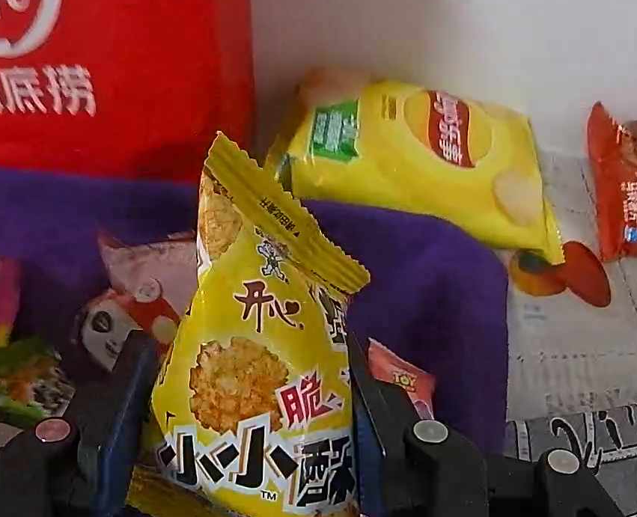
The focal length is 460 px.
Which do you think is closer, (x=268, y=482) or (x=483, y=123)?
(x=268, y=482)

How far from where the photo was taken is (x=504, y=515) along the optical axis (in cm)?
7.2

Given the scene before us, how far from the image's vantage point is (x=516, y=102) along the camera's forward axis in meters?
0.318

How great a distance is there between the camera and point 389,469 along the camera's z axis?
7.5 cm

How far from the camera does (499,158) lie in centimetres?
27.0

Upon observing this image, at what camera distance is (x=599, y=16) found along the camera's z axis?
9.98 inches

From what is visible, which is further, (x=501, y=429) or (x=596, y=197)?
(x=596, y=197)

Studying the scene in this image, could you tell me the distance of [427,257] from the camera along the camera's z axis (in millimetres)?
228

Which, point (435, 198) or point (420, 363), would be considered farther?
point (435, 198)

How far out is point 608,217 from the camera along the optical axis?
0.283 metres

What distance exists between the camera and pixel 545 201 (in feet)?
0.892

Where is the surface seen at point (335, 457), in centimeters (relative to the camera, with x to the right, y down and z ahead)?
(0.5, 4.0, 8.8)

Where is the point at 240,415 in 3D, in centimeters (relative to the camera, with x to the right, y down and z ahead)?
(-1.4, 3.0, 8.5)

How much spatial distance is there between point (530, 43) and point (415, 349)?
228 millimetres

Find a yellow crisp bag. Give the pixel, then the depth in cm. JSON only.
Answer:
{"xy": [421, 158], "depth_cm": 25.6}

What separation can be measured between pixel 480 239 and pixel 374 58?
14.2cm

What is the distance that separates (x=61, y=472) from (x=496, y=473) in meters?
0.079

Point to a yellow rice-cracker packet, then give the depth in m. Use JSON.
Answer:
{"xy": [271, 390], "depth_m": 0.088}

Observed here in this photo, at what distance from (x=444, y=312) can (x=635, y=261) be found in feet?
0.643
